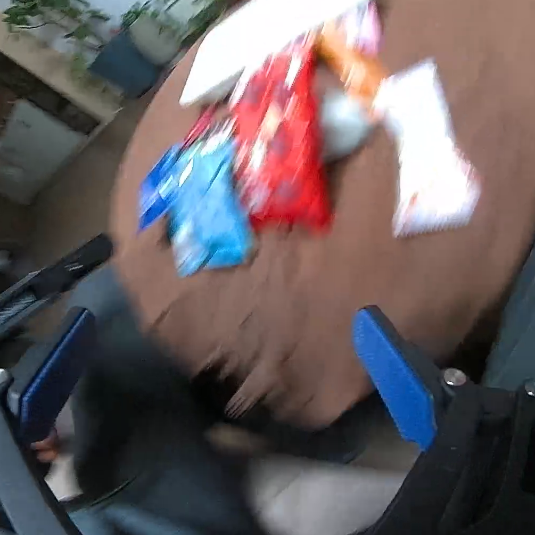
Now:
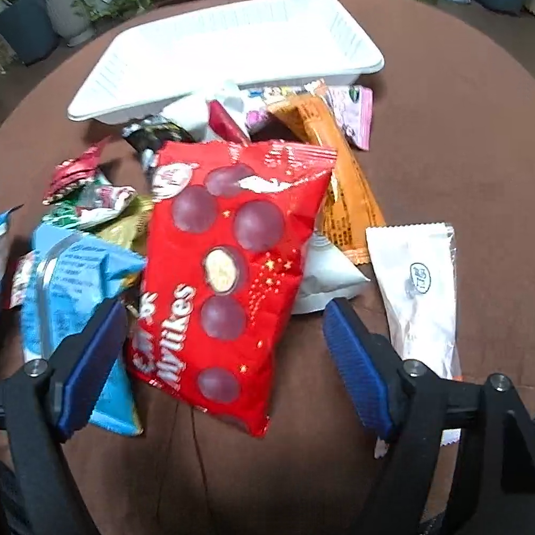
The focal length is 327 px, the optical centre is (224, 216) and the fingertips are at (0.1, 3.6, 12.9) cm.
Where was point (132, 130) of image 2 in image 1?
[225, 91]
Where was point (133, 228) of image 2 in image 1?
[229, 131]
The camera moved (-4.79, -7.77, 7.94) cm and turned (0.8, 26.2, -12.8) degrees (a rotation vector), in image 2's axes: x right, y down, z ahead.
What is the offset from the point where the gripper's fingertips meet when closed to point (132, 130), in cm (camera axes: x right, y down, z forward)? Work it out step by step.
Match in image 1: (225, 91)
Lens distortion: small
Without the rotation = (225, 91) rotated by (-0.8, -26.2, 12.8) degrees = (98, 71)
Shift in y = 71 - 130 = -59 px
Pixels from centre = 71 - 216 = -145 px
Depth = (focal length × move down - pixels from centre × move ahead) / shift = (327 × (-7.77) - (-145) × 7.94) / (-59) = (-2540.79 - (-1151.3)) / (-59) = -1389.49 / (-59) = 23.6 cm
Right of the camera ≈ -7.1 cm
Down from the camera ≈ -6.6 cm
From the fingertips = (right, down, depth) - fingertips = (-7.1, -6.6, 23.6) - (0.1, 3.6, 12.9) = (-7.2, -10.2, 10.7) cm
Is that point where the fingertips would close? no
